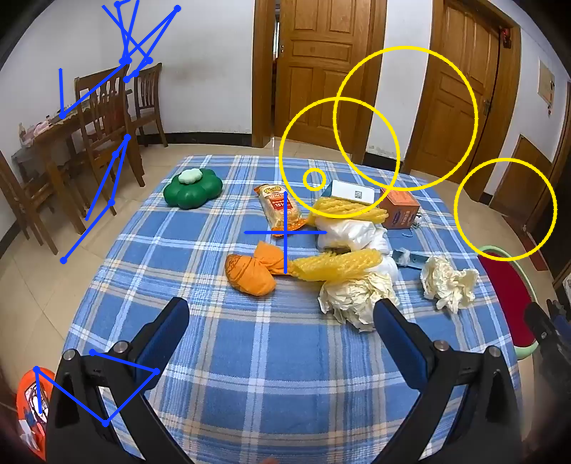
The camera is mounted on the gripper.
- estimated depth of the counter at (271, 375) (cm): 16
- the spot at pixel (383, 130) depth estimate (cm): 149
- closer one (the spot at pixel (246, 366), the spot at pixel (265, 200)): spot at pixel (246, 366)
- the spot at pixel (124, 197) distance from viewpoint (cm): 130
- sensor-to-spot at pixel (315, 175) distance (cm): 40
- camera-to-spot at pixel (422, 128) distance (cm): 136
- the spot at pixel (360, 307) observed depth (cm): 17
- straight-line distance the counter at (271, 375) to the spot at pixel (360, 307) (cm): 9
